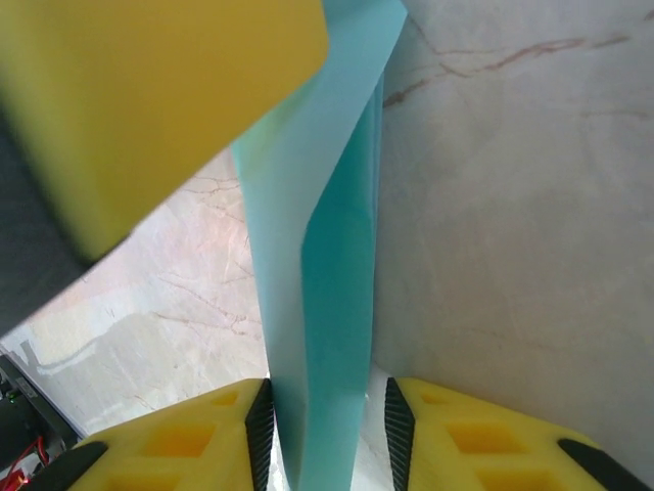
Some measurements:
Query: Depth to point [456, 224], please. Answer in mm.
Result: Roughly 74 mm from the viewpoint.
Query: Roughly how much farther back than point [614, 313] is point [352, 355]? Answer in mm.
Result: Depth difference is 31 mm.
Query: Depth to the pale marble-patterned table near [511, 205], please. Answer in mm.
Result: Maybe 66 mm.
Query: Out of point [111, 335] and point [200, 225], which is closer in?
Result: That would be point [200, 225].
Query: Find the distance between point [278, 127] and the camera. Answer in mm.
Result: Estimated at 86 mm.
